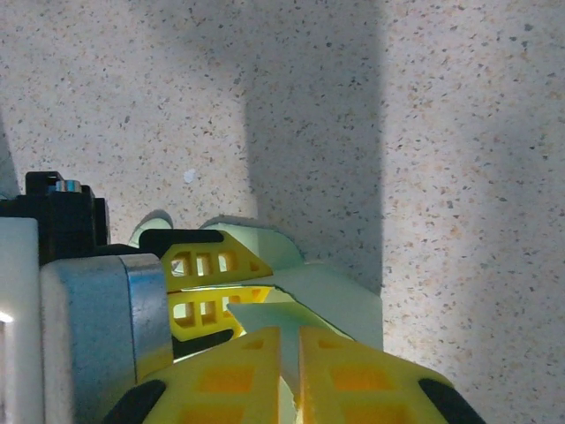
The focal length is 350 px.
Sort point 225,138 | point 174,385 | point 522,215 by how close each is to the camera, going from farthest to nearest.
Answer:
point 225,138 → point 522,215 → point 174,385

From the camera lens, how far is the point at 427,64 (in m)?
0.202

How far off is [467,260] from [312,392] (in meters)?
0.173

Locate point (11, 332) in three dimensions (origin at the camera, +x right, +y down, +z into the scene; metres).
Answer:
(-0.049, 0.021, 0.061)

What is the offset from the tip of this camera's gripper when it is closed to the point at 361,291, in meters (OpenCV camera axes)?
(0.044, 0.010, 0.110)

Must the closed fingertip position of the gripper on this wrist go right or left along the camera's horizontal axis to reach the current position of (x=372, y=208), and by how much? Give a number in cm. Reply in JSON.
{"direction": "right", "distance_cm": 5.3}

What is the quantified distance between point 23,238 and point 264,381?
0.053 m

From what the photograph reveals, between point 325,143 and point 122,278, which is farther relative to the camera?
point 325,143

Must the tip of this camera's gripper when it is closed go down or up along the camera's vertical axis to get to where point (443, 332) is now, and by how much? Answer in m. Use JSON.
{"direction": "down", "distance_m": 0.035}

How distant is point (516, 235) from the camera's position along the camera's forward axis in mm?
194

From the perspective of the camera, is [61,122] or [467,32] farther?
[61,122]

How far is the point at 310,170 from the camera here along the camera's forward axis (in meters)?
0.219

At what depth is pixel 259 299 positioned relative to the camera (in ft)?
0.530

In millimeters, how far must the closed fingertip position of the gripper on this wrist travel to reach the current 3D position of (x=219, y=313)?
64

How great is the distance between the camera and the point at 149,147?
0.242m

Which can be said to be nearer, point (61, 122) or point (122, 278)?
point (122, 278)

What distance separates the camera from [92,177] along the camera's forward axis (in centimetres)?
25.3

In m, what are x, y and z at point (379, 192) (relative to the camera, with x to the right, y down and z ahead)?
(0.058, -0.014, 0.210)

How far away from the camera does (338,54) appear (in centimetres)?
21.3

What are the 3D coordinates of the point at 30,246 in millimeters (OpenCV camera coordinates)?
(-49, 6, 67)

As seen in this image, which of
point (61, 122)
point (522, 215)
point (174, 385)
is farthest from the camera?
point (61, 122)

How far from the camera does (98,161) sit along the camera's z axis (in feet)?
0.826

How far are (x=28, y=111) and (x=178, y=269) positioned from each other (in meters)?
0.220

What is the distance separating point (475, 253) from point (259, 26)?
0.634ft

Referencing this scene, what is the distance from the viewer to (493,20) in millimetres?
194

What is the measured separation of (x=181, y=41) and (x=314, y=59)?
0.309 feet

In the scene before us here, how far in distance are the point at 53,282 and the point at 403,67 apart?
0.207m
